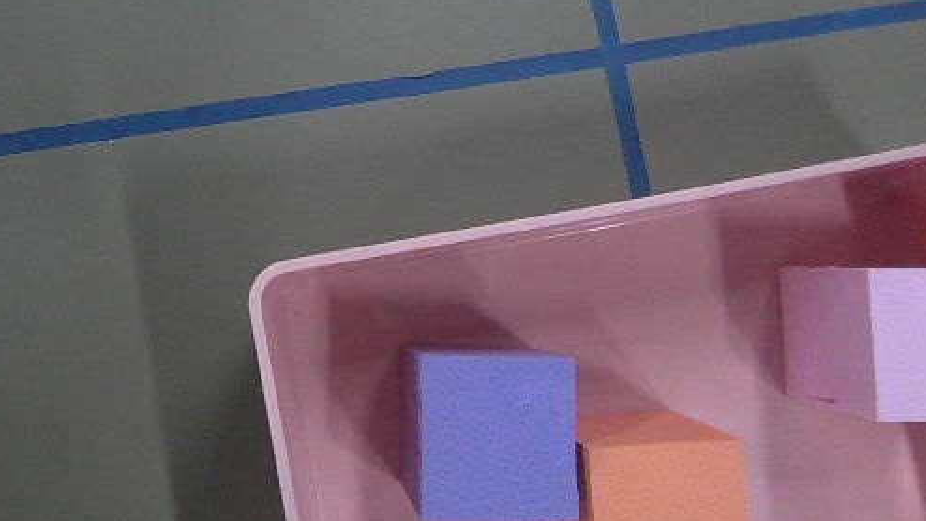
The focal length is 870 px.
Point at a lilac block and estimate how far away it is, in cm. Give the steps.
Location: (861, 327)
Edge pixels: (859, 268), (859, 415)
Size in the image = 415 - 268 = 147 px
Real size: about 6.0 cm
Depth = focal length * real size / size in the image = 870 * 6.0 / 147 = 35.5 cm
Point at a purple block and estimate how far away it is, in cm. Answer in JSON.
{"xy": [486, 415], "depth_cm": 33.8}
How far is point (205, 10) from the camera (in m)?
0.42
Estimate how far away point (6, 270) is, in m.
0.40
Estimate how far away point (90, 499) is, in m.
0.39
